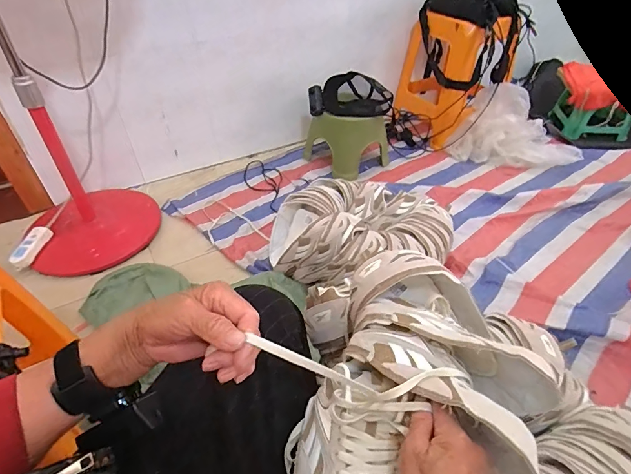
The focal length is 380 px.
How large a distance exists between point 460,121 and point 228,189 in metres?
0.981

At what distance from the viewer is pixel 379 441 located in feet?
1.221

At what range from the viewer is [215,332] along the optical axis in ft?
0.977

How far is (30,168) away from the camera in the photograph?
1394mm

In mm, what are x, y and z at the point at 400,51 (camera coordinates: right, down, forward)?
(371, -802, 1628)

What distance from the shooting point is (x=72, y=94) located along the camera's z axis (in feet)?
3.721

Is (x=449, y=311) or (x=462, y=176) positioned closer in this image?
(x=449, y=311)

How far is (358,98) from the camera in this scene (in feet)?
4.637

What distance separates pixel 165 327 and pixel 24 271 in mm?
1141

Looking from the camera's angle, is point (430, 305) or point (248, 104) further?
point (248, 104)

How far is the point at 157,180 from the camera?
1.553 meters

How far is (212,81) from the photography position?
1488mm

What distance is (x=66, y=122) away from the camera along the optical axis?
51.14 inches

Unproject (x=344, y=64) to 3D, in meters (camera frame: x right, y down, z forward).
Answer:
(0.125, -0.754, 1.639)

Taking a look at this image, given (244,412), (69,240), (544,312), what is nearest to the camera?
(244,412)

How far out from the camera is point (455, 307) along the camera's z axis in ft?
1.851

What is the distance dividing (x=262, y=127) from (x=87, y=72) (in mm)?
664

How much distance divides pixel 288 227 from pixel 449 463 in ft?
2.837

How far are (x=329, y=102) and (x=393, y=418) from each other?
1.250 metres

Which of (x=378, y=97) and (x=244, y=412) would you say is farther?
(x=378, y=97)

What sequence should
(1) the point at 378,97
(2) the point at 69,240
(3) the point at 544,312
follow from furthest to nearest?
1. (1) the point at 378,97
2. (2) the point at 69,240
3. (3) the point at 544,312

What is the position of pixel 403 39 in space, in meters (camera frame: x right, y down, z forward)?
(0.375, -0.843, 1.600)

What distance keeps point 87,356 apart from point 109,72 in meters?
1.271
